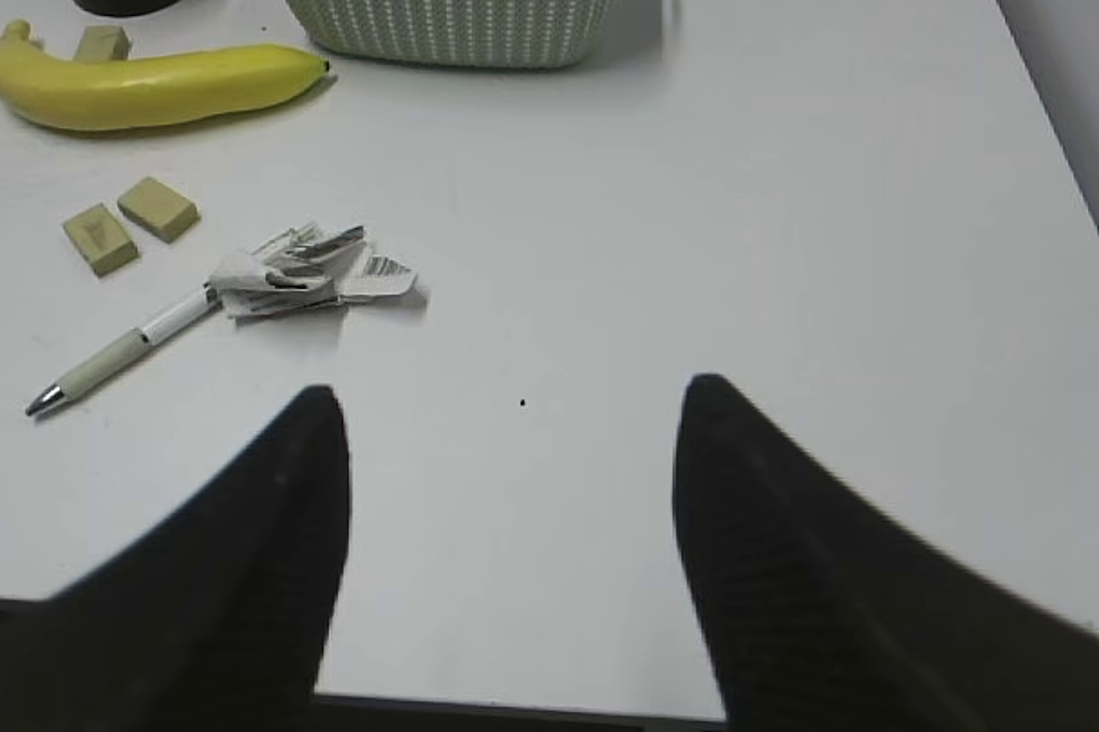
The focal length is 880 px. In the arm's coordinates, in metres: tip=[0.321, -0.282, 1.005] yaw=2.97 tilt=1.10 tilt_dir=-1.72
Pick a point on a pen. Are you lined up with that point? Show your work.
Pen: at (125, 349)
Spot straight below the gripper: below the image
Offset right in the image ≈ -0.172 m
Offset up in the image ≈ 0.160 m
Image right, in the arm's axes = (cos(yaw), sin(yaw)) = (cos(2.97), sin(2.97)) = (-0.985, 0.171)
Image up, in the arm's axes = (-sin(yaw), cos(yaw)) = (-0.171, -0.985)
Move = offset right × image right + offset up × image up = -0.172 × (-0.985, 0.171) + 0.160 × (-0.171, -0.985) = (0.142, -0.187) m
New position = tip + move = (0.321, -0.282) + (0.142, -0.187) = (0.463, -0.469) m
Distance to move = √(0.142² + (-0.187)²) = 0.235 m
Lined up (within 0.02 m)? 0.235 ≥ 0.02, so no
